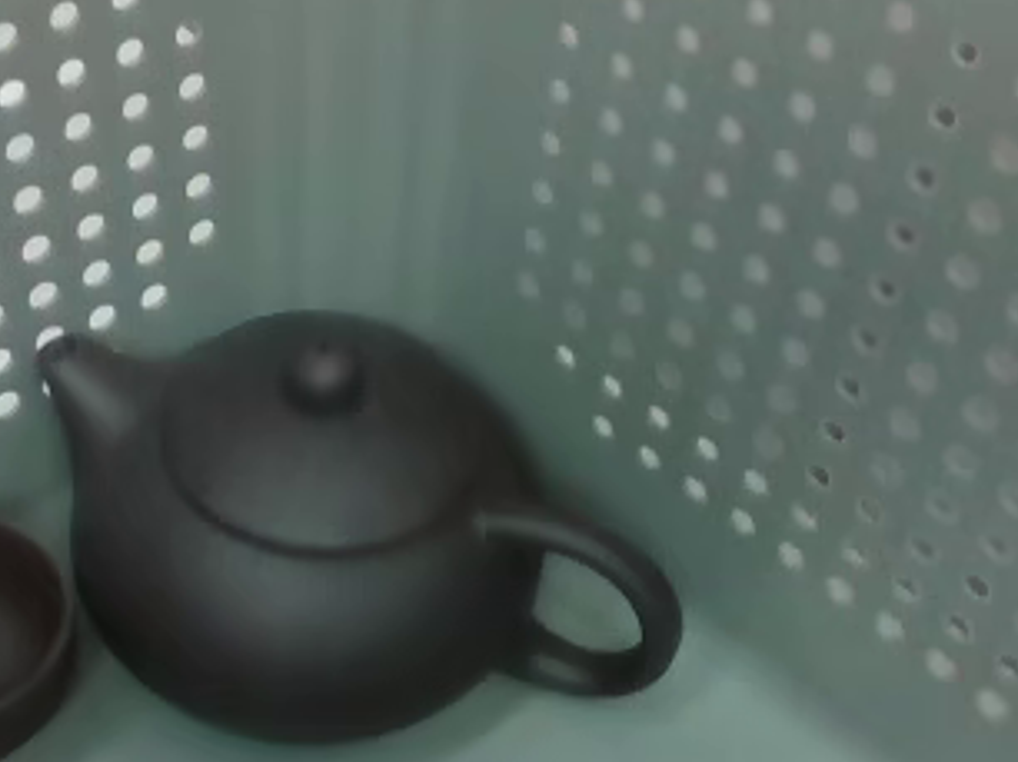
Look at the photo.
width of the black teapot? (Unit: millimetres)
Answer:
82 mm.
What's the camera depth reading for the black teapot? (Unit: millimetres)
Answer:
325 mm.
